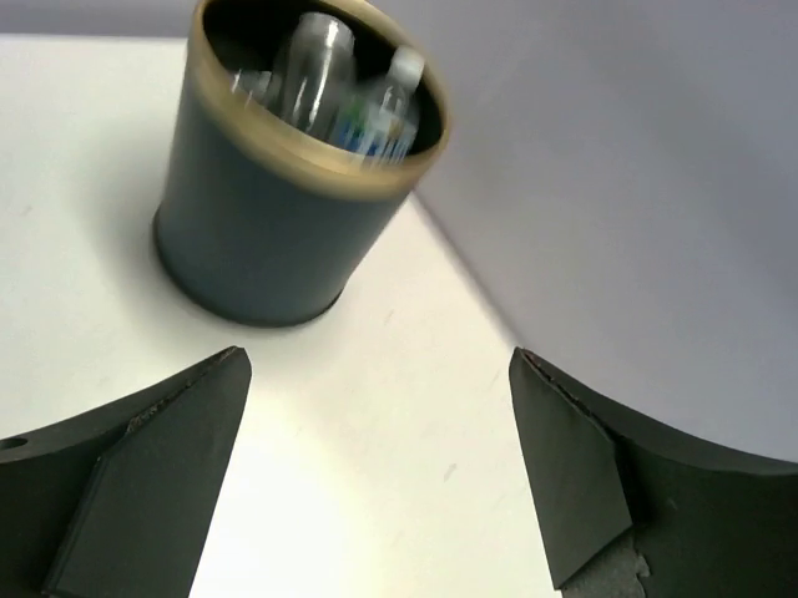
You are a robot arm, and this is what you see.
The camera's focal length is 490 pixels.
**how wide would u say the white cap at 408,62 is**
approximately 0.030 metres

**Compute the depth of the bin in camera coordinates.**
approximately 0.413 metres

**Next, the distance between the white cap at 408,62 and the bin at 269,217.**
approximately 0.192 metres

